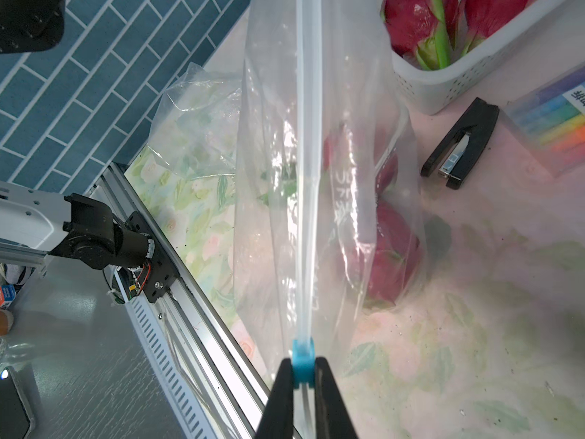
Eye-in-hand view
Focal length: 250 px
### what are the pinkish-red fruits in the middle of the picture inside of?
a clear plastic zip bag

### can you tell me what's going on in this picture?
a gripper is holding the blue slider of a clear zip bag with pinkish-red fruit in it, on a floral-patterned table with a stapler and a white basket nearby.

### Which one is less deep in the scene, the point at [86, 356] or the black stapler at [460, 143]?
the black stapler at [460, 143]

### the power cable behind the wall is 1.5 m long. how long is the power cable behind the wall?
1.5 m

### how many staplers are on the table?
just one

